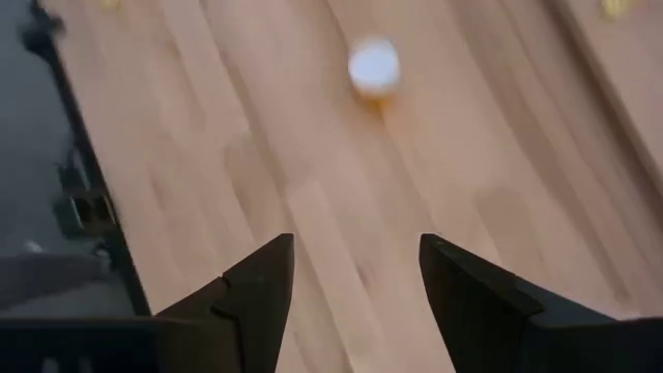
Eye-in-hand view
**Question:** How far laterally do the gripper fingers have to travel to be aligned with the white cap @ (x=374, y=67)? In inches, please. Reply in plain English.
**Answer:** Something like 1.2 inches to the right.

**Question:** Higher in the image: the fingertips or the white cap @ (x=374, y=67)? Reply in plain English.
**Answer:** The white cap @ (x=374, y=67) is higher in the image.

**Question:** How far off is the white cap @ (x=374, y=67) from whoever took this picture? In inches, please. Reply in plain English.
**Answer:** Roughly 11.7 inches.

